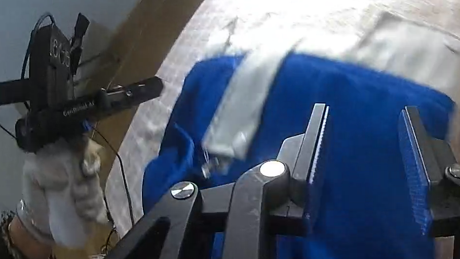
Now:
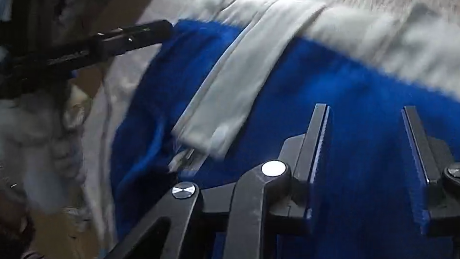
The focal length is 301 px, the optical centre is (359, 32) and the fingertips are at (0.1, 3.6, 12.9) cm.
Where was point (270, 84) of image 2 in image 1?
[274, 93]
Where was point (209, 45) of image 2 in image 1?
[221, 75]
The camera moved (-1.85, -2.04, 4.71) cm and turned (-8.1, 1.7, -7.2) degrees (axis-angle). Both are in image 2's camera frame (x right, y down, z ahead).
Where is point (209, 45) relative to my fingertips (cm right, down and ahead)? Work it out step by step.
In image 1: (221, 75)
Lens distortion: too large to triangulate
Depth ≈ 22.4 cm
Right of the camera ≈ -12.2 cm
Down from the camera ≈ 1.0 cm
Offset = (right, down, depth) − fingertips = (-12.2, 1.0, 22.4) − (0.1, 3.6, 12.9) = (-12.3, -2.6, 9.5) cm
Would closing now pinch that exact spot? no
